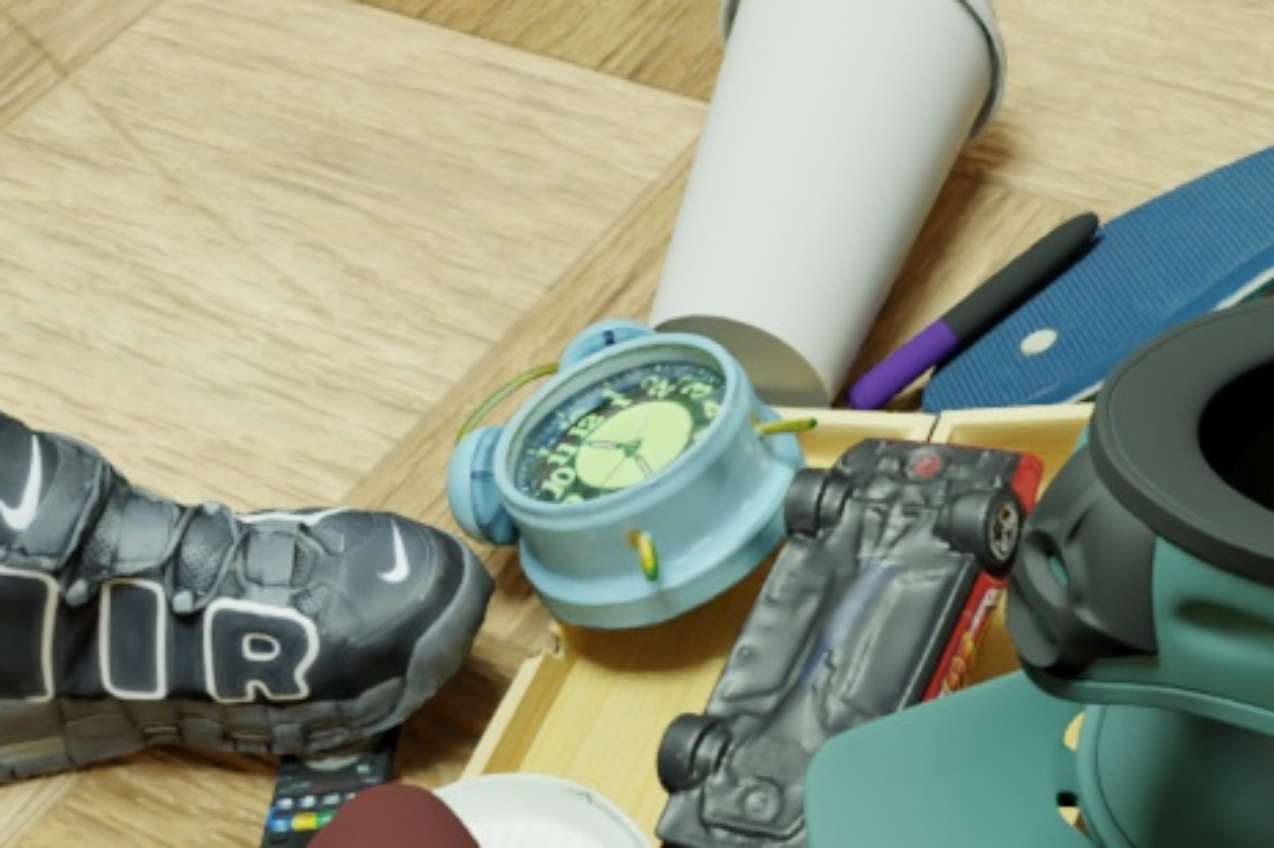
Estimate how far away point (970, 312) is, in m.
1.04
